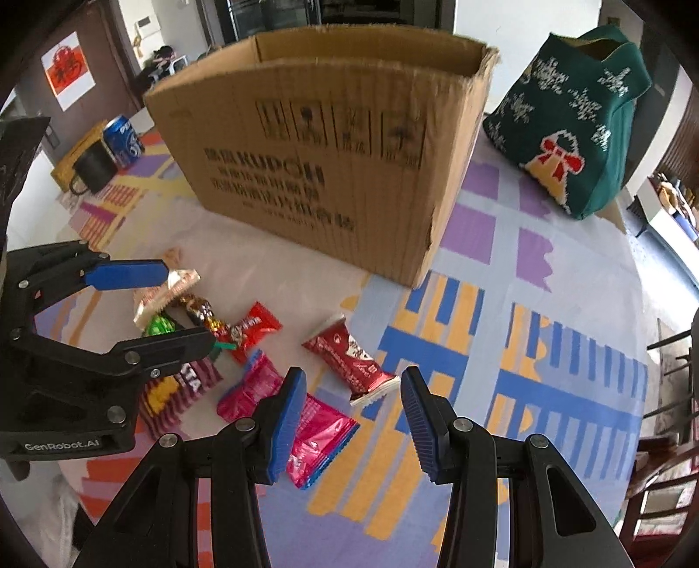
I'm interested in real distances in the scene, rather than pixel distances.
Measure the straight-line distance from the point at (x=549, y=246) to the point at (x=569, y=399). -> 14.3 centimeters
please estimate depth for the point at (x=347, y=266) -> 20.5 centimeters
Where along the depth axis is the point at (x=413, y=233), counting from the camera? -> 13.5 centimeters
